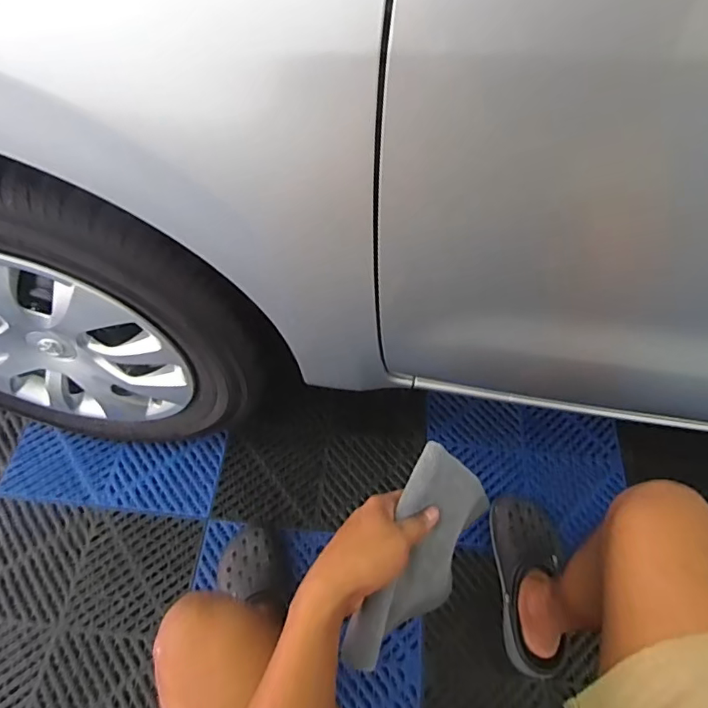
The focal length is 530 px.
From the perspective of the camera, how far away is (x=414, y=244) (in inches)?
34.13

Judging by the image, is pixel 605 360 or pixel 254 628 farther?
pixel 605 360

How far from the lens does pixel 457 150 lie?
0.803 meters

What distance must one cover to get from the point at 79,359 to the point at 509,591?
79.3 cm

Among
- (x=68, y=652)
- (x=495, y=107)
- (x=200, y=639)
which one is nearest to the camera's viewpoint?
(x=200, y=639)

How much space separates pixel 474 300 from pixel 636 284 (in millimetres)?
236

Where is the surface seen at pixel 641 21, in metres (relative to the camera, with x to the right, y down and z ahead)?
(0.332, -0.385, 0.608)

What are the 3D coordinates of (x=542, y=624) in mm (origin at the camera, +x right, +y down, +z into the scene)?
(285, 409, 796)

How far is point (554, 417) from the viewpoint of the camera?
111.4 centimetres

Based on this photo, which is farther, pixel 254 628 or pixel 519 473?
pixel 519 473

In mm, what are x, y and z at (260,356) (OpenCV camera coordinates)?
(-133, 3, 750)

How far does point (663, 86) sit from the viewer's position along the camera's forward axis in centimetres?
61.7

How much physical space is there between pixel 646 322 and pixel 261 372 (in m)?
0.551

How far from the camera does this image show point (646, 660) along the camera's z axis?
462 millimetres

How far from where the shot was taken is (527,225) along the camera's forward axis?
0.789 m

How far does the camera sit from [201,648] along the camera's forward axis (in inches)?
17.23

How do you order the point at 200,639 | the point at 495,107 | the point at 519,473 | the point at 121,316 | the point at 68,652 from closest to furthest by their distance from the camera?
the point at 200,639 → the point at 121,316 → the point at 495,107 → the point at 68,652 → the point at 519,473

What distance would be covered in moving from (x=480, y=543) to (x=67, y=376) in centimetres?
77.7

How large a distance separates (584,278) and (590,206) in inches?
4.00

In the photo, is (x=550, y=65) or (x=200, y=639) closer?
(x=200, y=639)

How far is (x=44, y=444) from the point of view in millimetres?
1044

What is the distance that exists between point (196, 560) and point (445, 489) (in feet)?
1.998

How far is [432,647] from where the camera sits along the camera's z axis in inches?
34.94
